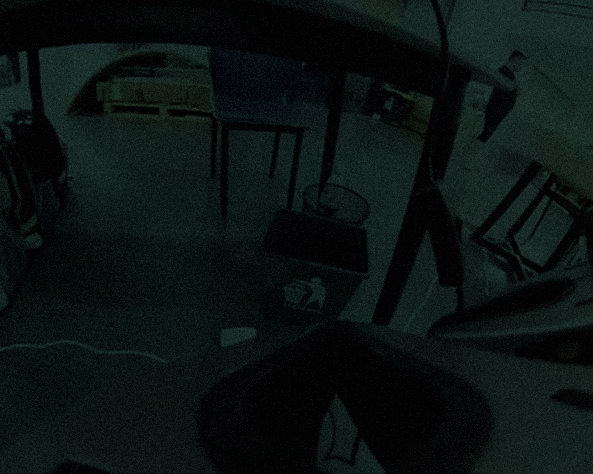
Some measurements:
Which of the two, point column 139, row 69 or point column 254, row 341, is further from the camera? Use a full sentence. Checking point column 139, row 69 against point column 254, row 341, the farther from the camera turns out to be point column 139, row 69.
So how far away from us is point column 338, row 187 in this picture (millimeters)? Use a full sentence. In camera coordinates, point column 338, row 187 has a depth of 890 mm.
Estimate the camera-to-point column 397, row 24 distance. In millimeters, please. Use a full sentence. The camera is separated from point column 397, row 24 by 155 mm.
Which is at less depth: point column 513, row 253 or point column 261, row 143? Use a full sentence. Looking at point column 513, row 253 and point column 261, row 143, what sits nearer the lens is point column 513, row 253.
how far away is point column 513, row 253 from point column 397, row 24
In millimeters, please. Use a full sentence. The estimated distance from point column 513, row 253 to point column 397, row 24 is 1520 mm.
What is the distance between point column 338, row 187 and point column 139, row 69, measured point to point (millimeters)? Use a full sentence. distance from point column 338, row 187 to point column 139, row 69 is roughly 2075 mm
